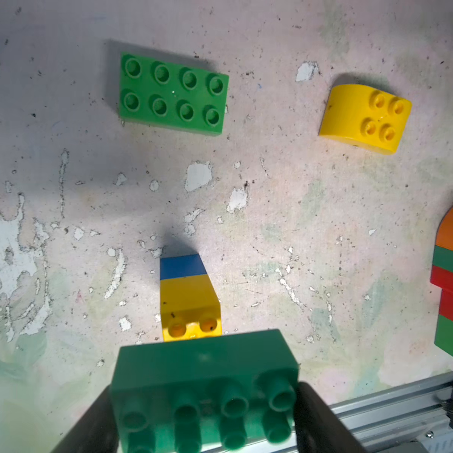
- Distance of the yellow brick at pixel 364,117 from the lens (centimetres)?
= 17.4
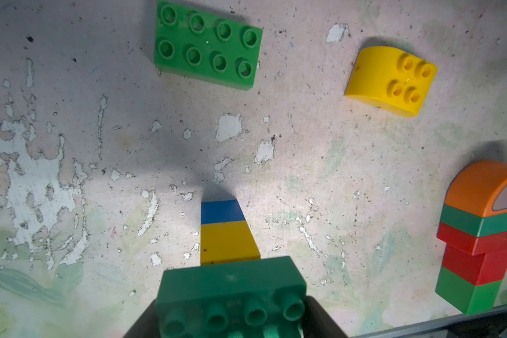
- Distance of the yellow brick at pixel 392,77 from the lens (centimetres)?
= 14.3
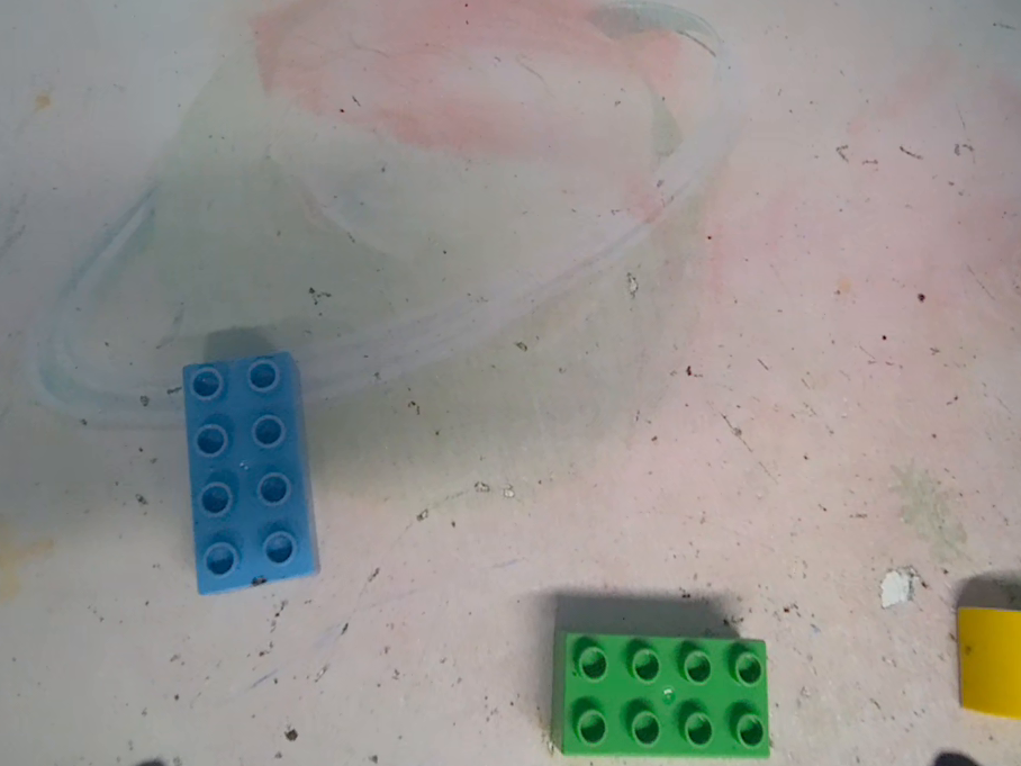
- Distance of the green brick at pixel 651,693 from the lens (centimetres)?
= 22.4
